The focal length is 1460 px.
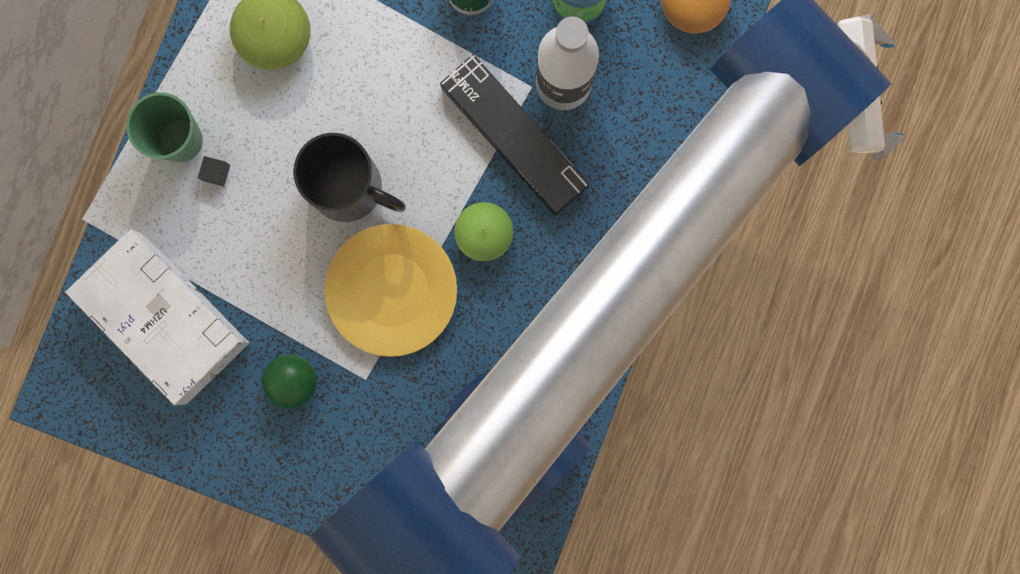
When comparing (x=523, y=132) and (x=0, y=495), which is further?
(x=0, y=495)

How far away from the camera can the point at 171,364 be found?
1.495 m

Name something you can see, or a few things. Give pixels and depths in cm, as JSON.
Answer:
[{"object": "ball", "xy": [289, 381], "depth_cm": 149.8}, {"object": "block", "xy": [213, 171], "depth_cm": 154.2}]

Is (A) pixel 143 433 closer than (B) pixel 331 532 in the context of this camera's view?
No

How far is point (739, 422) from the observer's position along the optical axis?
7.558ft

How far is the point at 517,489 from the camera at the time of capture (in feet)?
3.594

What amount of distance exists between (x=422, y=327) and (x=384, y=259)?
0.084 m

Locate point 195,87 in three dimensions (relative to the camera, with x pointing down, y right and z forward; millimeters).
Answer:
(-215, -339, 1572)

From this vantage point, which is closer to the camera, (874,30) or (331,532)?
(331,532)

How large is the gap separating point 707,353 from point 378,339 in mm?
891

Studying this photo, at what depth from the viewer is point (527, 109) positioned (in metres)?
1.571

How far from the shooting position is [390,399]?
1553 mm

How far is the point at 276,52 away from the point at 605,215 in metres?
0.386

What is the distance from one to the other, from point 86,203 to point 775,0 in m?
1.152

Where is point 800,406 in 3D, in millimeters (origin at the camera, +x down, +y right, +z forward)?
(188, 459, 2305)

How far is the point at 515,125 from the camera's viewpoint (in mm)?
1533

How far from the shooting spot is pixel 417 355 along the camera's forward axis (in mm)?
1556

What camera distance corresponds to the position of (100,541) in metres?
2.296
